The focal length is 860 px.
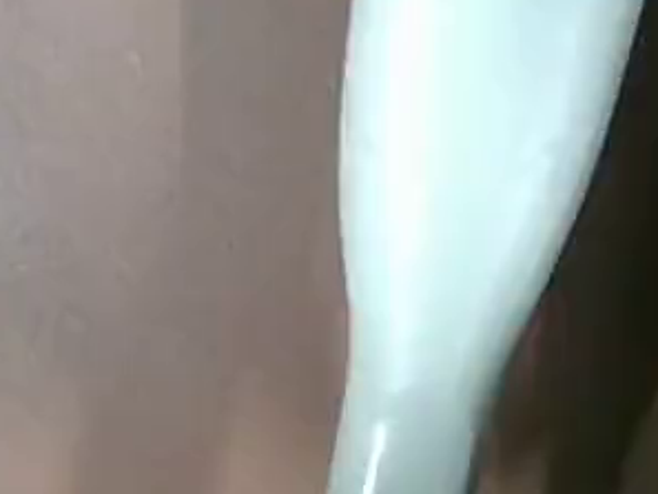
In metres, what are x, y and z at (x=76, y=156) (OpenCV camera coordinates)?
(-0.050, -0.018, 0.183)

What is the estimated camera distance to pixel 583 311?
0.587 feet

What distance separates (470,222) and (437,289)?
0.011 metres

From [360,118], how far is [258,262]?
0.064 m

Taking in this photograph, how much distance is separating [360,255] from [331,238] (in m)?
0.051

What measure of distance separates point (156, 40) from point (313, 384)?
0.256ft

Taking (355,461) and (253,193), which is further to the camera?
(253,193)

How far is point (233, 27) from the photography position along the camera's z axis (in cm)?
17.1

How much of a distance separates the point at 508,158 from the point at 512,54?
1.4 cm

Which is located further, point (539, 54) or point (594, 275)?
point (594, 275)

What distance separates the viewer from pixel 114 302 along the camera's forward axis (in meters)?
0.192

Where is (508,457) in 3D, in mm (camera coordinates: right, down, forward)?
(41, 49, 192)

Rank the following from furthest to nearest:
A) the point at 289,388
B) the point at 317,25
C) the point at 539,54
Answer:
the point at 289,388 > the point at 317,25 > the point at 539,54

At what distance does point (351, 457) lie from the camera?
0.431 feet

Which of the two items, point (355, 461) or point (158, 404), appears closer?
point (355, 461)

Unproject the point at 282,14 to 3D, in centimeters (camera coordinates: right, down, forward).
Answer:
(-0.8, -4.4, 16.9)

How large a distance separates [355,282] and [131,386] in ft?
0.283

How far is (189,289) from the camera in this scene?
189 millimetres

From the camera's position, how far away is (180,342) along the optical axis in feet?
0.633

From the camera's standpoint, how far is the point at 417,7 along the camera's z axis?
0.393 feet

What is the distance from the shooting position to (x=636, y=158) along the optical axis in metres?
0.168

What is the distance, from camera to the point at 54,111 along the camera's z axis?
18.1 cm

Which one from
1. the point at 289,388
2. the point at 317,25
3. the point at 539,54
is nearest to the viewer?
the point at 539,54
